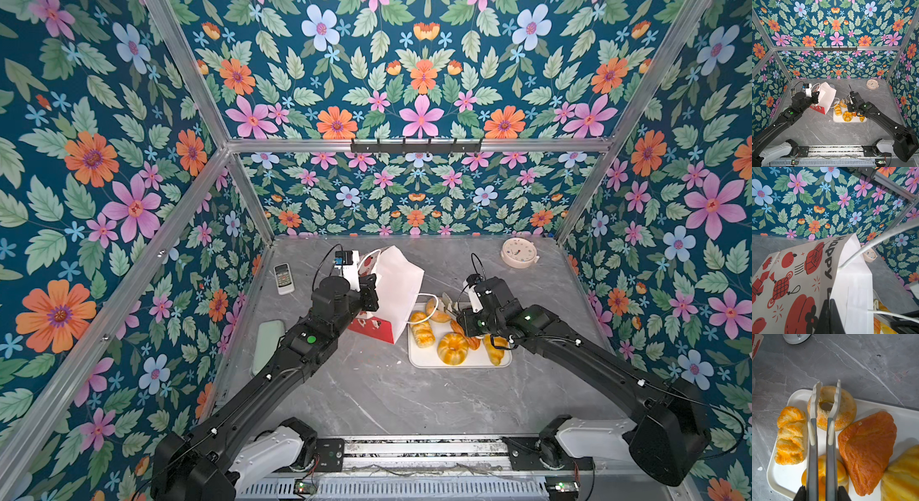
side offset from the fingertips to the flat white tray located at (785, 475) - Left: 7.7 cm
gripper approach distance the flat white tray located at (785, 475) - 11.9 cm
